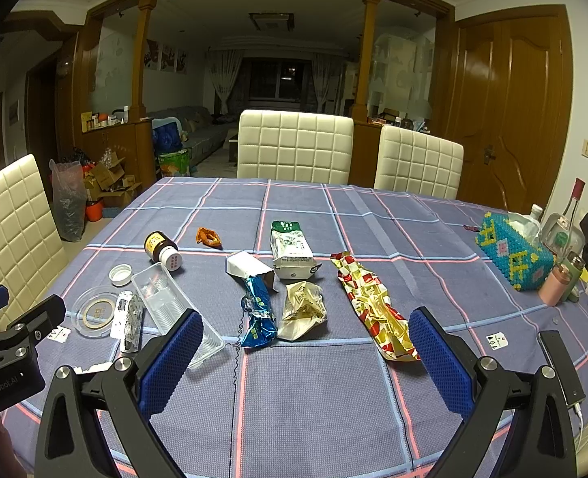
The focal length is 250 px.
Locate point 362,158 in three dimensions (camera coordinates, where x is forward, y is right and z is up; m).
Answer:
(1.940, 0.558, 0.671)

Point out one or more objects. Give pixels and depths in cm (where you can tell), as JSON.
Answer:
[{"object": "table", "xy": [306, 409], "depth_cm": 19.7}, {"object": "phone", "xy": [560, 364]}]

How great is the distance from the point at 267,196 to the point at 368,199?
0.902 ft

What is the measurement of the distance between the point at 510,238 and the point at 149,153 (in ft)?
8.724

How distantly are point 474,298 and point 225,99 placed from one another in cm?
633.7

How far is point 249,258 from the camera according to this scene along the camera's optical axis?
34.7cm

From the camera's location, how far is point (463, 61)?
133.1 centimetres

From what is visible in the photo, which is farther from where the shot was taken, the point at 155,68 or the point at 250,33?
the point at 250,33

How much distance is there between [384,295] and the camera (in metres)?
0.314

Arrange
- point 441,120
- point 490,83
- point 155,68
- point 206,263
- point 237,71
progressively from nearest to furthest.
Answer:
1. point 206,263
2. point 490,83
3. point 441,120
4. point 155,68
5. point 237,71

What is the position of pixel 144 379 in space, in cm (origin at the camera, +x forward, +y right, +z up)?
(6.2, -5.0, -4.5)

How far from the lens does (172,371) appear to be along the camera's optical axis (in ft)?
0.257

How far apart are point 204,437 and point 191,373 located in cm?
7.3

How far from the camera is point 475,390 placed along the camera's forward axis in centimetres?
5.3

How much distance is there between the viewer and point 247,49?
15.149 ft

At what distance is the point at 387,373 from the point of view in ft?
0.763

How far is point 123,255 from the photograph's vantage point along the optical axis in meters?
0.366

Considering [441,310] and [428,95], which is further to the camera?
[428,95]
